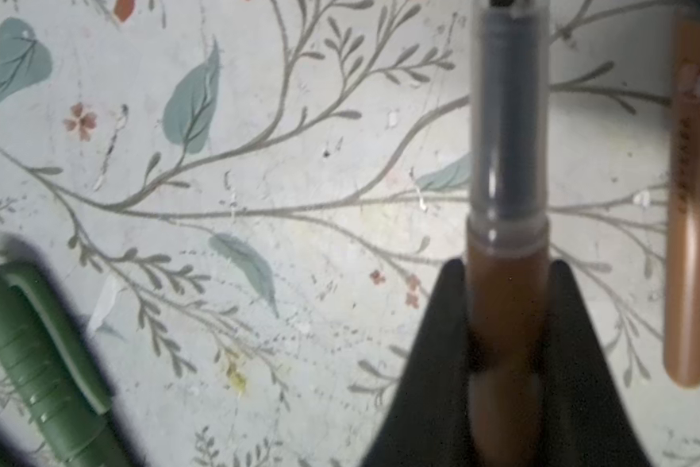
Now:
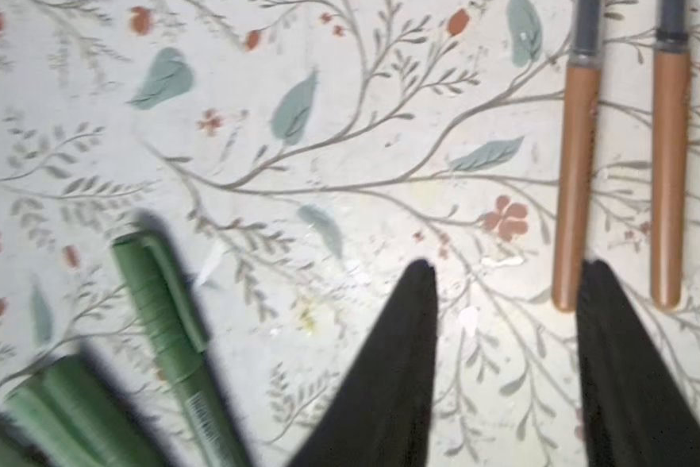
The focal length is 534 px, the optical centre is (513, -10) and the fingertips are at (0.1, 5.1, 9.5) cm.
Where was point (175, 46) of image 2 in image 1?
[20, 16]
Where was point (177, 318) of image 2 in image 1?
[65, 375]
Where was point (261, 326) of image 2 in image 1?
[178, 382]
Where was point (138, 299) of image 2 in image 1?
[5, 357]
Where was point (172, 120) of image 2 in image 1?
[31, 118]
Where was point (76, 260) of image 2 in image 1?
out of view
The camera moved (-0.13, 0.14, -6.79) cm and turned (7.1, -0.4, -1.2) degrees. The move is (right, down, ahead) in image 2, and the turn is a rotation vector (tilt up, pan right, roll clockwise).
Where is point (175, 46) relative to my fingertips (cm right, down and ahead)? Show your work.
In image 1: (20, 16)
Lens distortion: small
With the camera's turn undone = (20, 16) rotated by (-7.1, 0.4, 1.2) degrees = (20, 72)
Parallax in x = 20 − 175 = -155 px
Pixels from centre = 20 − 513 = -493 px
Depth = (focal length × move right − pixels from centre × move ahead) ÷ parallax = (534 × (-0.13) − (-493) × (-6.79)) ÷ (-155) = (-69.42 − 3347.47) ÷ (-155) = -3416.89 ÷ (-155) = 22.0 cm
Right of the camera = (x − centre x) × depth ÷ focal length = (175 − 513) × 22.0 ÷ 534 = -13.9 cm
Down from the camera = (y − centre y) × depth ÷ focal length = (46 − (-10)) × 22.0 ÷ 534 = 2.3 cm
From the fingertips = (right, down, depth) − fingertips = (-13.9, 2.3, 22.0) − (0.1, 5.1, 9.5) = (-14.0, -2.8, 12.5) cm
Between the fingers? no
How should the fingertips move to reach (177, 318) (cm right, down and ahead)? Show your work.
In image 1: (65, 375)
Lens distortion: small
With the camera's turn undone = (65, 375) rotated by (-7.1, 0.4, 1.2) degrees = (15, 472)
Parallax in x = 15 − 177 = -162 px
Pixels from centre = 15 − 513 = -498 px
Depth = (focal length × move right − pixels from centre × move ahead) ÷ parallax = (534 × (-0.13) − (-498) × (-6.79)) ÷ (-162) = (-69.42 − 3381.42) ÷ (-162) = -3450.84 ÷ (-162) = 21.3 cm
Right of the camera ≈ -13.4 cm
Down from the camera ≈ 12.3 cm
From the fingertips = (right, down, depth) − fingertips = (-13.4, 12.3, 21.3) − (0.1, 5.1, 9.5) = (-13.5, 7.2, 11.8) cm
Between the fingers? no
